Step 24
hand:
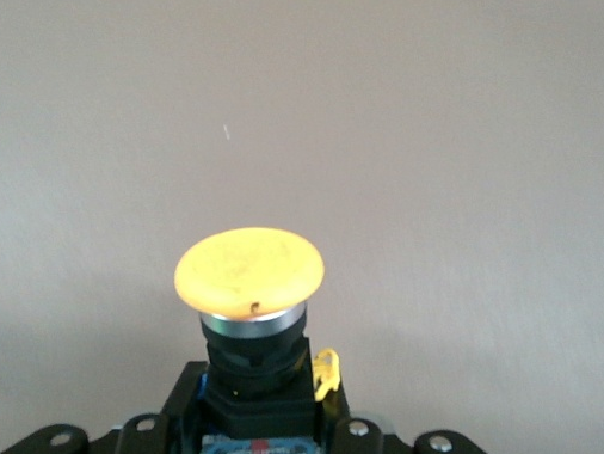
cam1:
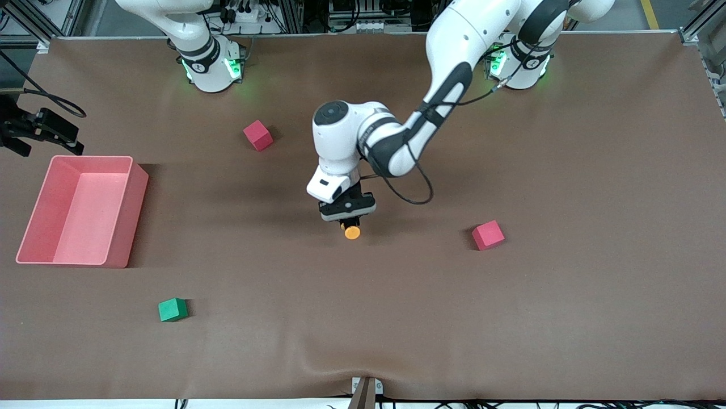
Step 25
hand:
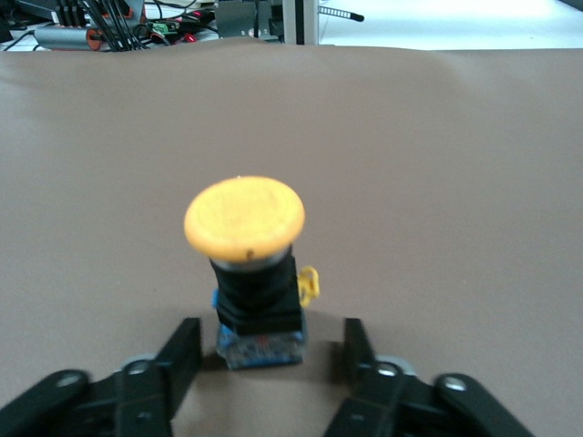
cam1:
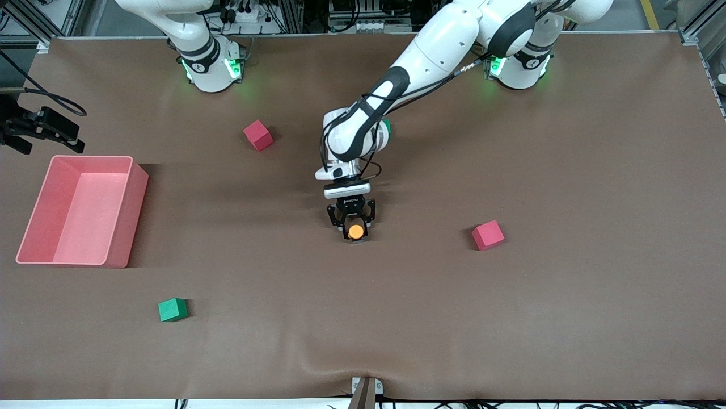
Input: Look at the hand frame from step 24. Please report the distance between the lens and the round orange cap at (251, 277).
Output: 4.5 inches
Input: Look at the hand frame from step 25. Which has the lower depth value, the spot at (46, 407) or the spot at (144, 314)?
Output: the spot at (46, 407)
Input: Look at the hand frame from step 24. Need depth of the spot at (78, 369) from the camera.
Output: 10.0 inches
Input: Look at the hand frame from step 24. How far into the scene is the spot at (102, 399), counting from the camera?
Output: 9.8 inches
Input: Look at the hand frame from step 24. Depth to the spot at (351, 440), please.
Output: 4.4 inches
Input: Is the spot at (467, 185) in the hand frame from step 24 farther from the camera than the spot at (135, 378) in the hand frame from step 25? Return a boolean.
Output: true
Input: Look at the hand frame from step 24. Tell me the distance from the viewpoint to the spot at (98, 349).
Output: 10.1 inches
